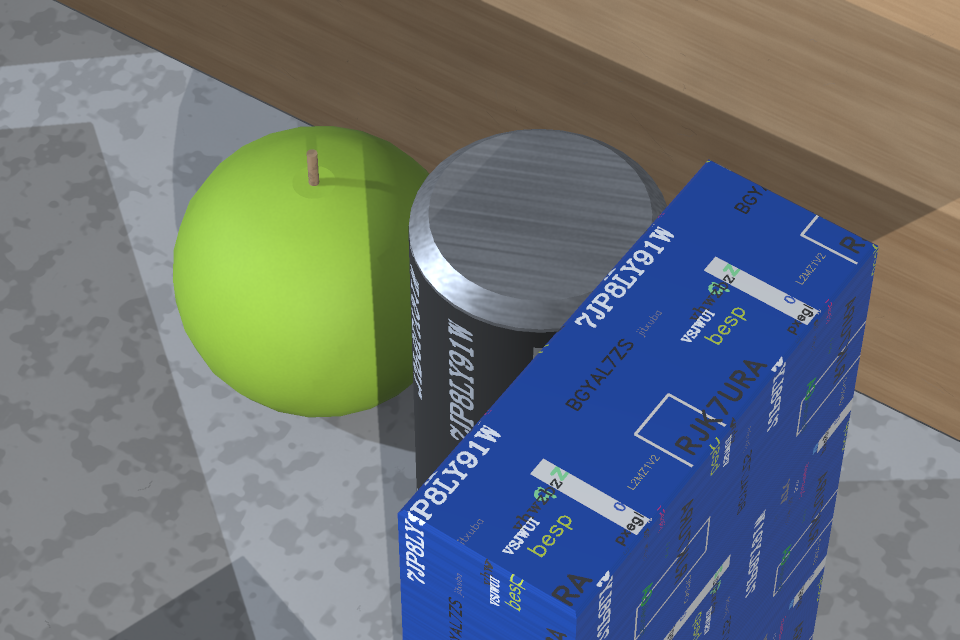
[request] What distance separates the spot at x=583, y=536 from the spot at x=209, y=305, in centimetres? No need to be exact.
[reply] 22
[request] What distance separates the spot at x=379, y=348 from the spot at x=638, y=444, in centimetres? No need to be exact.
[reply] 20
[request] What distance separates the spot at x=226, y=379 from the spot at x=338, y=185, in centimetres? No need to be exact.
[reply] 6
